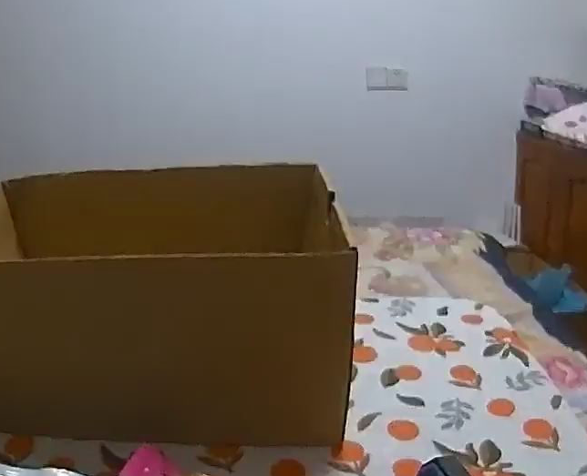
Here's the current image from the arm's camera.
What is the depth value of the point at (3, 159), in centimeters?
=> About 214.8cm from the camera.
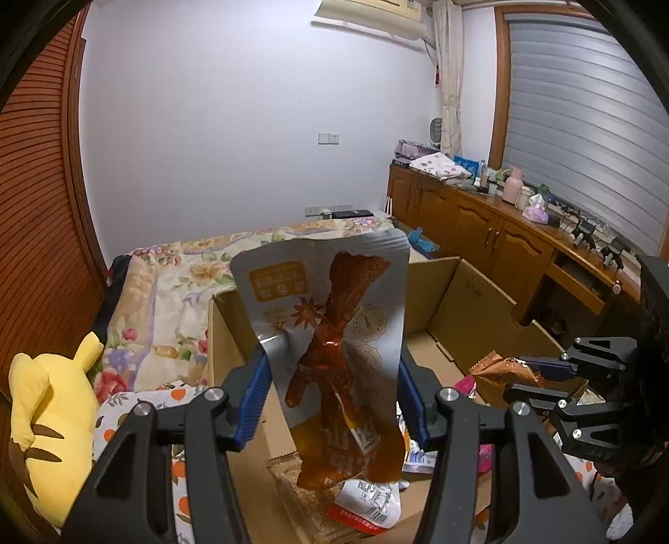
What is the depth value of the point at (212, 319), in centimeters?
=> About 19.7cm from the camera.
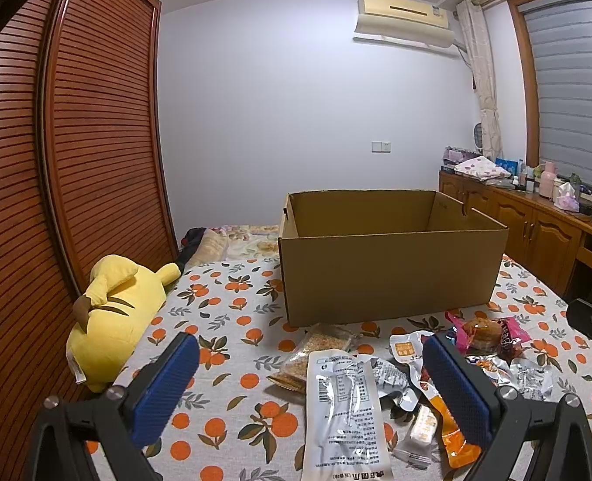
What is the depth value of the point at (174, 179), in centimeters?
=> About 214.3cm from the camera.
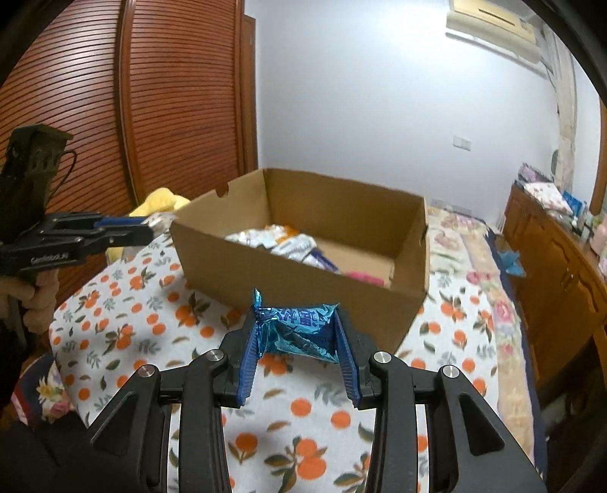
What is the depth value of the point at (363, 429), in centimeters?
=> About 17.3cm from the camera.
